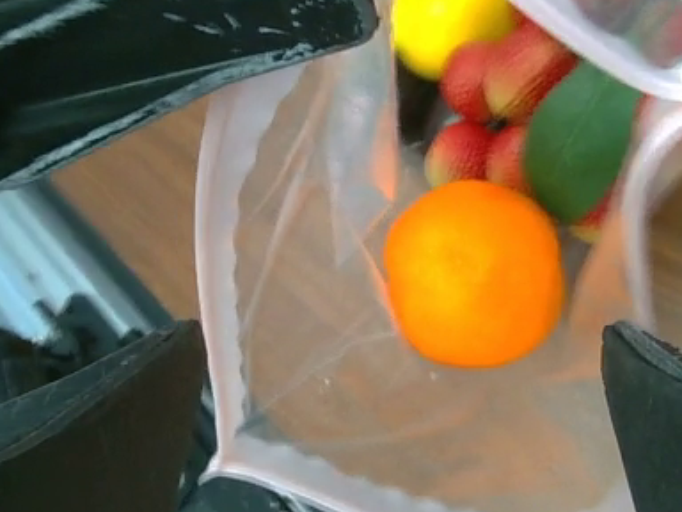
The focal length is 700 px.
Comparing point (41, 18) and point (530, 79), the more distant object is point (530, 79).
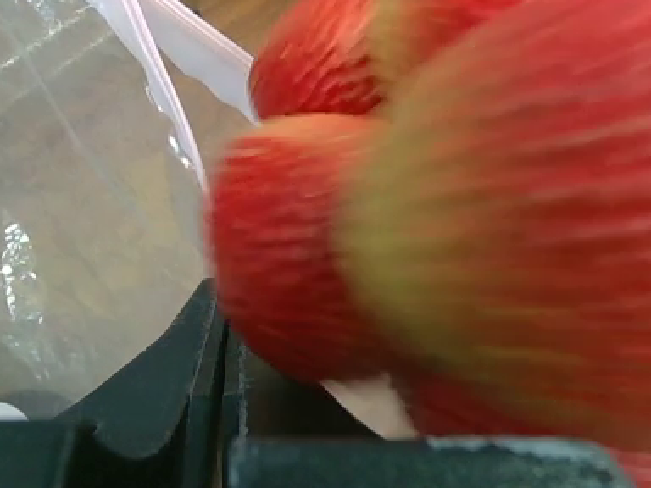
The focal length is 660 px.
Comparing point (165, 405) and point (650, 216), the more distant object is point (165, 405).
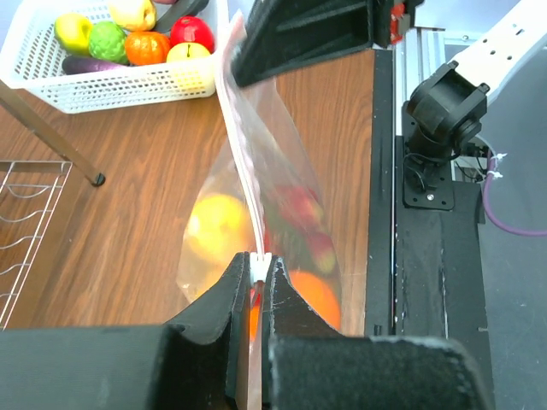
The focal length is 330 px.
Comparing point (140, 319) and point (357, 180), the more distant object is point (357, 180).
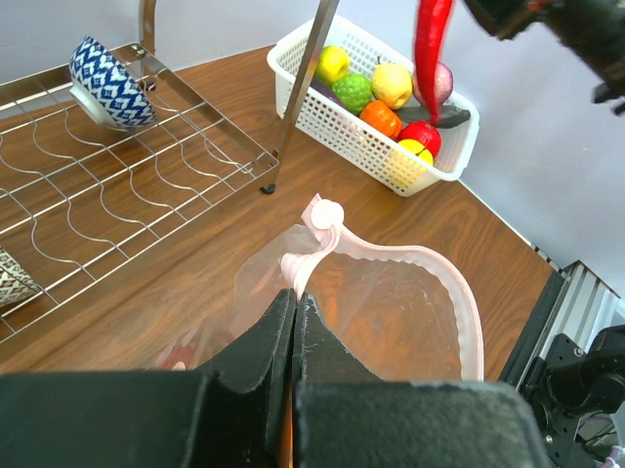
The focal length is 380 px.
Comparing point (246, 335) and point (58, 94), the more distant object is point (58, 94).
